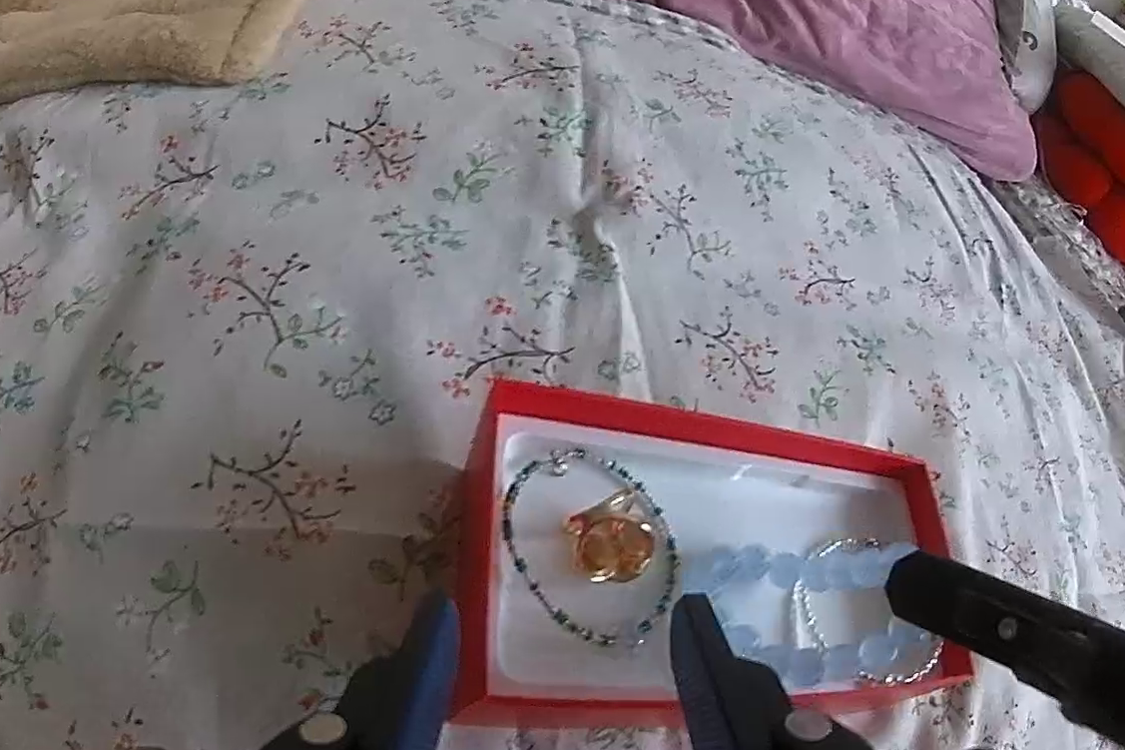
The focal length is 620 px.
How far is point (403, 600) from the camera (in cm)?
18.9
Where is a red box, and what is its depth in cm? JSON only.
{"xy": [483, 705], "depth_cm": 14.3}
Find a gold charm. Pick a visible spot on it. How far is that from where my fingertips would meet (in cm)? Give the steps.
Where the fingertips would meet: at (559, 618), depth ≈ 13.1 cm
Gold charm: at (616, 543), depth ≈ 17.8 cm
Ahead = object depth − fingertip depth = 17.8 − 13.1 = 4.7 cm
Right of the fingertips ≈ 1.6 cm
Down from the fingertips ≈ -1.0 cm
Straight-line distance = √(ahead² + right² + down²) = √(4.7² + 1.6² + (-1.0)²) = 5.1 cm
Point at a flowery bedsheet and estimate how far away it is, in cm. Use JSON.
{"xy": [134, 417], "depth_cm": 19.3}
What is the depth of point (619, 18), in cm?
38.3
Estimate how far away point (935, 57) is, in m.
0.490
